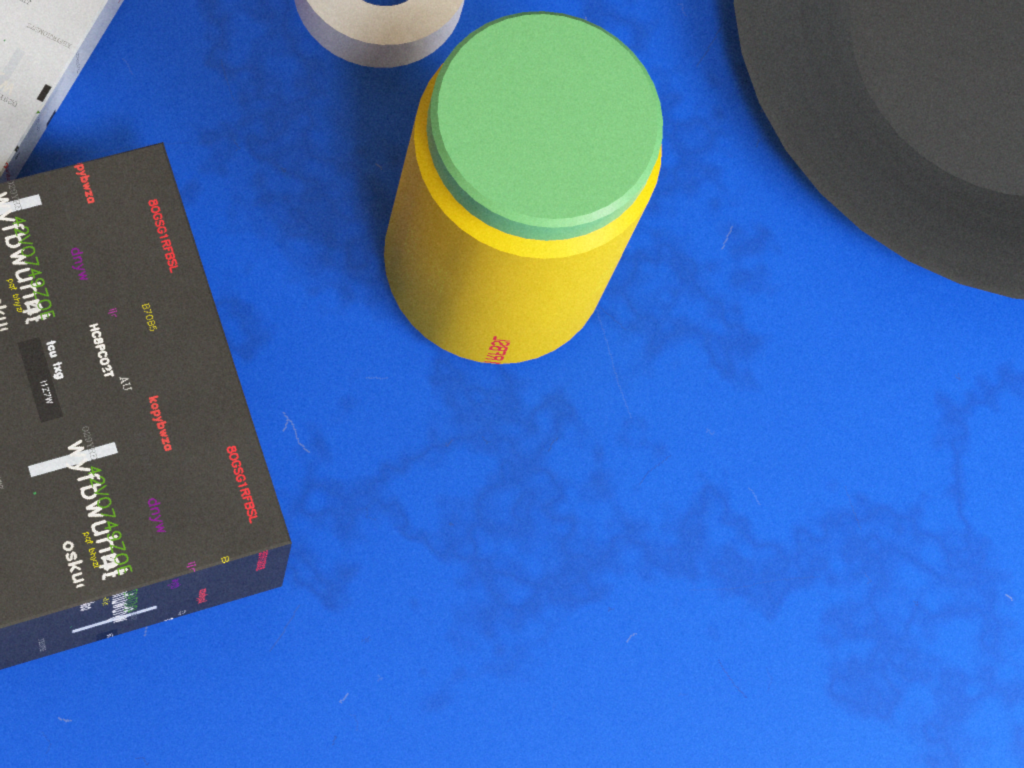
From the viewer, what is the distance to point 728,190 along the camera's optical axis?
0.93 metres

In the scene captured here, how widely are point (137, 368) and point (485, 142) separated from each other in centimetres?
13.4

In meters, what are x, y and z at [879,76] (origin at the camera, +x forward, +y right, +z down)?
(0.952, 0.134, -0.112)

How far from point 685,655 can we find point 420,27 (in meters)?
0.24

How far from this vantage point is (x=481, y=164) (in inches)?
30.86

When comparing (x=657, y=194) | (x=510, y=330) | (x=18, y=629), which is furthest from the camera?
(x=657, y=194)

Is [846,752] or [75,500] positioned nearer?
[75,500]

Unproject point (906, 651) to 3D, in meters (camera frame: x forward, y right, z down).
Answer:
(0.890, 0.135, 0.091)

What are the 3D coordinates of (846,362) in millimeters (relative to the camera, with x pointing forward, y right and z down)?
(920, 118, -8)

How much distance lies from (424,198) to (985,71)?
0.845 ft

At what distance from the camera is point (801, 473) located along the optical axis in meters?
0.91

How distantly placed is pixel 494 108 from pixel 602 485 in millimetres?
161

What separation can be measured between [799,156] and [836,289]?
0.164 feet

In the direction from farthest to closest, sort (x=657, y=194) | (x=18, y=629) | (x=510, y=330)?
(x=657, y=194) > (x=510, y=330) > (x=18, y=629)

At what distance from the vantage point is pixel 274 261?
90.2cm

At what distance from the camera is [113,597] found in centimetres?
80.2

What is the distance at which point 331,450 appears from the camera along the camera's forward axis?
88.4 cm

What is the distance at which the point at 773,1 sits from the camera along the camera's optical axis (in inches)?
37.05

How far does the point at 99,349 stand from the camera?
82.2 cm

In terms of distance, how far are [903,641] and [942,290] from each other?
130 mm

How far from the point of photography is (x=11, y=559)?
2.618ft
